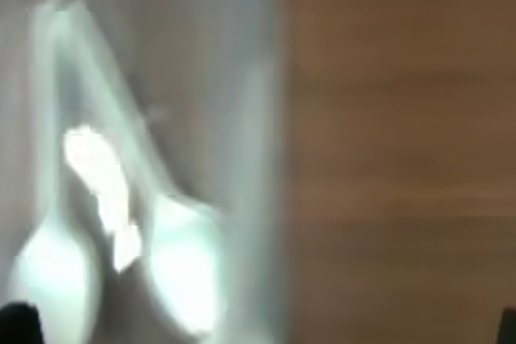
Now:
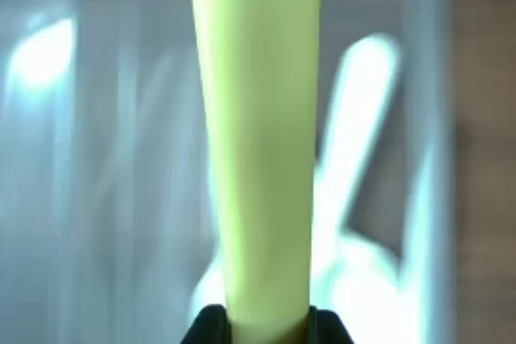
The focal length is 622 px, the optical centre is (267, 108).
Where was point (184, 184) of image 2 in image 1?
[11, 147]
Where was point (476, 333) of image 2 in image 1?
[309, 280]
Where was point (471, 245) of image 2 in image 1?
[303, 191]
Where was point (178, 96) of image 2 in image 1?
[7, 54]
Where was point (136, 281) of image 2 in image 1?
out of view
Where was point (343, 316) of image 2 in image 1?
[175, 273]
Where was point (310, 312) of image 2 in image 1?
on the gripper
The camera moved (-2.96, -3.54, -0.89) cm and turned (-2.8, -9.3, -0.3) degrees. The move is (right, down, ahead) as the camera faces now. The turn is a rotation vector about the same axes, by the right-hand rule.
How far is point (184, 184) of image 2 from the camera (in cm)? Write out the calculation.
In image 1: (11, 147)
Lens distortion: small
With the camera's turn undone = (11, 147) rotated by (2.8, 9.3, 0.3) degrees = (123, 114)
Parallax in y = 114 - 184 = -70 px
Pixels from centre = 114 - 108 = 6 px
Depth = (focal length * move down - pixels from centre * move ahead) / parallax = (622 * (-3.54) - 6 * (-0.89)) / (-70) = (-2201.88 - (-5.34)) / (-70) = -2196.54 / (-70) = 31.4 cm
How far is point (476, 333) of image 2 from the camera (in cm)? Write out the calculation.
In image 1: (309, 280)
Lens distortion: small
With the camera's turn undone = (309, 280) rotated by (2.8, 9.3, 0.3) degrees = (410, 252)
Parallax in y = 252 - 333 = -81 px
Pixels from centre = 252 - 108 = 144 px
Depth = (focal length * move down - pixels from centre * move ahead) / parallax = (622 * (-3.54) - 144 * (-0.89)) / (-81) = (-2201.88 - (-128.16)) / (-81) = -2073.72 / (-81) = 25.6 cm
